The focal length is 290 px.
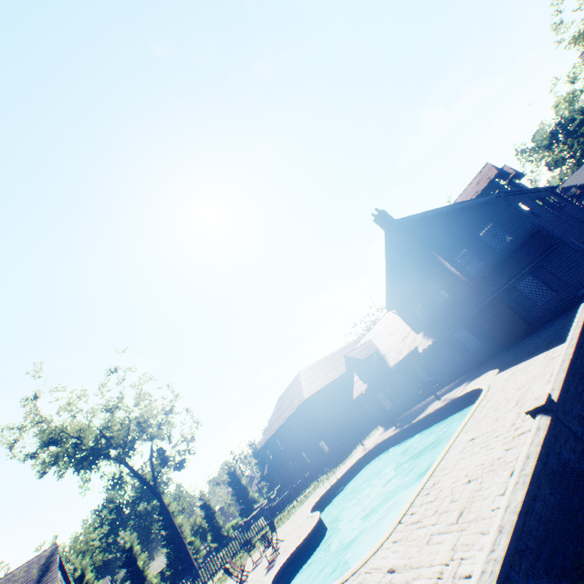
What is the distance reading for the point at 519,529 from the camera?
145 inches

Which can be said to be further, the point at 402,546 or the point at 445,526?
the point at 402,546

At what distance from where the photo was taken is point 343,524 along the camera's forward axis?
18.6 metres

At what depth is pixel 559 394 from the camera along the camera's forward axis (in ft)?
19.4

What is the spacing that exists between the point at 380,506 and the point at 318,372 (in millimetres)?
23609

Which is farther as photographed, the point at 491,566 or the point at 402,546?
the point at 402,546

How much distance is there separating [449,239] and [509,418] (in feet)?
43.3

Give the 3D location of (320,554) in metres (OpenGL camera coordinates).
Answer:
(1.30, -11.85, -13.19)

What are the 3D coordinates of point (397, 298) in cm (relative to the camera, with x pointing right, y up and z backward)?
(830, -54, -2300)

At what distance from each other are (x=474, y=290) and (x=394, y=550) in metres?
15.8

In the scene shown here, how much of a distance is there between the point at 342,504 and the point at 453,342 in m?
13.3

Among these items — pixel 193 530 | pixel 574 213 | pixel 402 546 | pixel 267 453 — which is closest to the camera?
pixel 402 546

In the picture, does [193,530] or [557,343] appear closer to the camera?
[557,343]

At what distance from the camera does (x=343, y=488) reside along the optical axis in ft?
65.8

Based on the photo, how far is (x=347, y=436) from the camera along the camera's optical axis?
3075 centimetres

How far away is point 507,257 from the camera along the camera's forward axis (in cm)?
1697

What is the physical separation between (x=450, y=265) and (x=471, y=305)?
9.79 feet

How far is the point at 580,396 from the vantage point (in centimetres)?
620

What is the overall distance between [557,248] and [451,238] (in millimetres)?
5301

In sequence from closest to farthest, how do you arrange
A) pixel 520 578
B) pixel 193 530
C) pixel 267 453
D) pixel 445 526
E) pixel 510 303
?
pixel 520 578 → pixel 445 526 → pixel 510 303 → pixel 267 453 → pixel 193 530

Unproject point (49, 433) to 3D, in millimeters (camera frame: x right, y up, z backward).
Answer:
(-22155, -12976, -26703)

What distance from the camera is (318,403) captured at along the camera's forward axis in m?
35.6

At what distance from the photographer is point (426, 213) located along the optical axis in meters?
19.4
